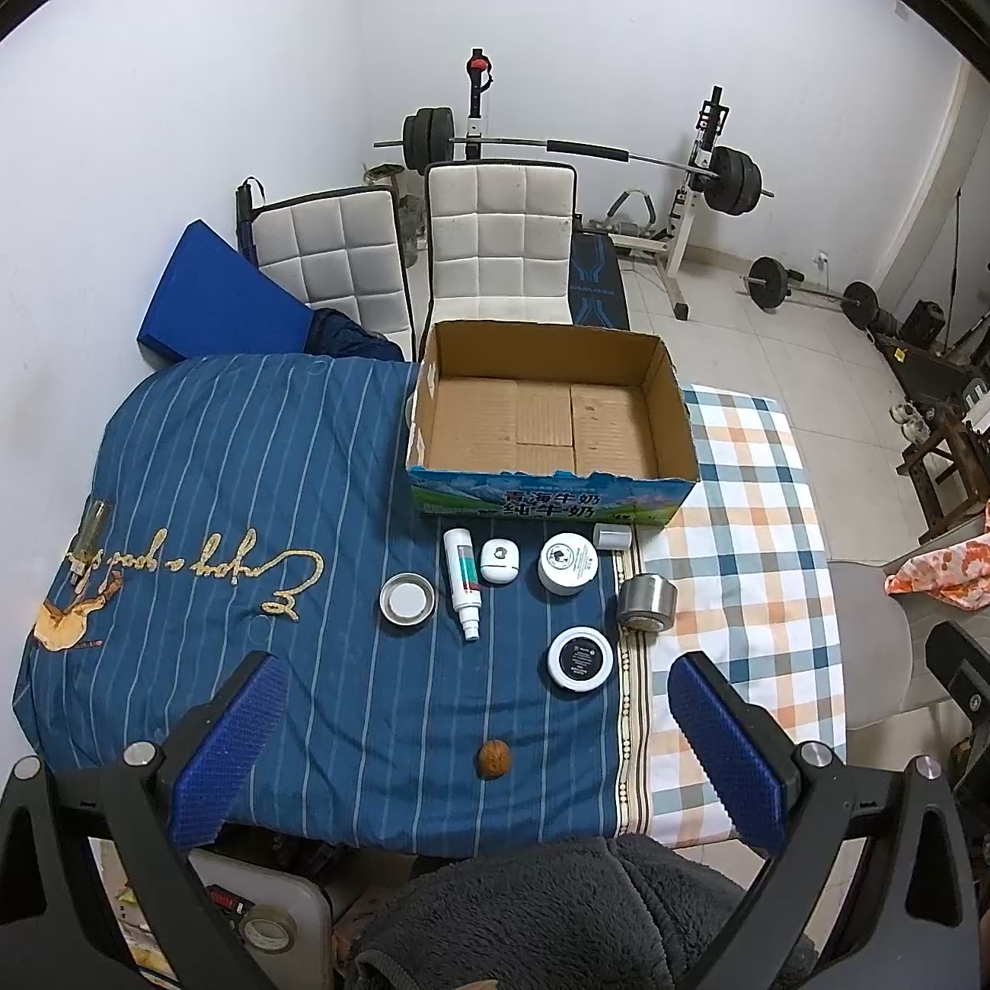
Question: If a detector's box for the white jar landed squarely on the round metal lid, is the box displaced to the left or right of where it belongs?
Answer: left

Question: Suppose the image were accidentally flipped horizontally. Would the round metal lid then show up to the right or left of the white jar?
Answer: right

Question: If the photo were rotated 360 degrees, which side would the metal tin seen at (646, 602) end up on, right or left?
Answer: right

